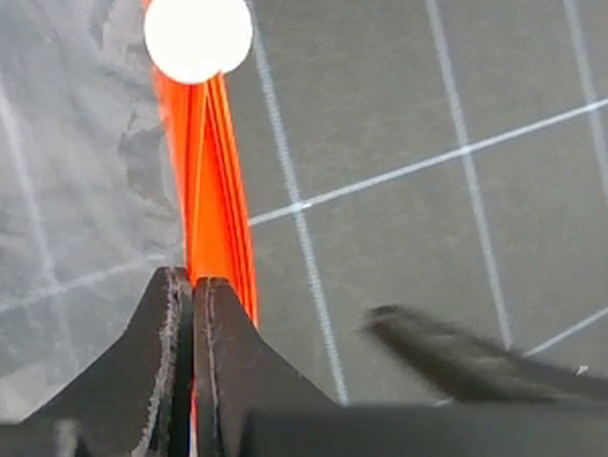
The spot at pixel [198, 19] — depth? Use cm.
12.3
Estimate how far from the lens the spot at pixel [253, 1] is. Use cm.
32.1
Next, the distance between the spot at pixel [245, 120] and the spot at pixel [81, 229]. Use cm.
8.2
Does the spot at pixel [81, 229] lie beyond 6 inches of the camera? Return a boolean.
True
